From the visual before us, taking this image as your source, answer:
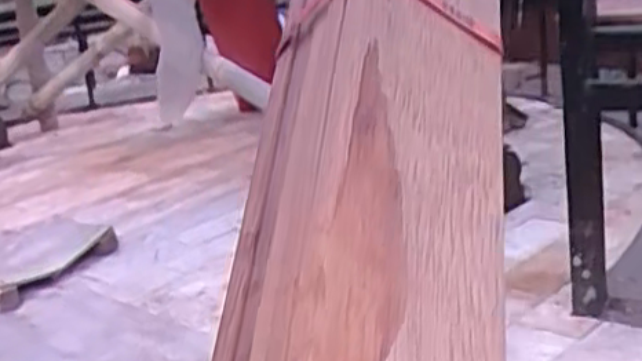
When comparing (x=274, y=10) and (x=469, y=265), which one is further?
(x=274, y=10)

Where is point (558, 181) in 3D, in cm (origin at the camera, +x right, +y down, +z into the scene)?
(50.5, 0.1, 188.4)

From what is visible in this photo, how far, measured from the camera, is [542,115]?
7.908 feet

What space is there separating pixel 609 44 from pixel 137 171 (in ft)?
5.200

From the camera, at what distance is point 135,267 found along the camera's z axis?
5.440 ft

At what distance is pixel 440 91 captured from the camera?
0.303 meters

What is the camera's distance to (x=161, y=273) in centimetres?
160.7

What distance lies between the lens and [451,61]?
1.037 ft

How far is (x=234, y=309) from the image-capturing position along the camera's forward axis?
0.270m

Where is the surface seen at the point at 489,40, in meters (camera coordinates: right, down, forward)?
(0.064, -0.053, 0.339)

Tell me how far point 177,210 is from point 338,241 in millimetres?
1817

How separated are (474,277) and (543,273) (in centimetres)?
127.3

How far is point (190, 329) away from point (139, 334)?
0.315ft

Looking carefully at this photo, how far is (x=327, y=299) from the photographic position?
22.4 centimetres

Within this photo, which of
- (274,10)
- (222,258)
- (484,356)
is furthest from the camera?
(274,10)

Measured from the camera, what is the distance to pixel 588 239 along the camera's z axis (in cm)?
121.2

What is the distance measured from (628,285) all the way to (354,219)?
112.3 centimetres

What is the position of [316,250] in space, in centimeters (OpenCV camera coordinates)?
(-0.1, 1.8, 23.5)

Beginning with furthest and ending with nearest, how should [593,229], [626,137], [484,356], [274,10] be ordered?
[274,10] > [626,137] > [593,229] > [484,356]

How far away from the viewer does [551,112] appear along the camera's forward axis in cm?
236.8

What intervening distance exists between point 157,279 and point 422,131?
133.9 cm

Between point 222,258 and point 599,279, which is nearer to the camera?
point 599,279

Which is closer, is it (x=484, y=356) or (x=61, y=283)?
(x=484, y=356)
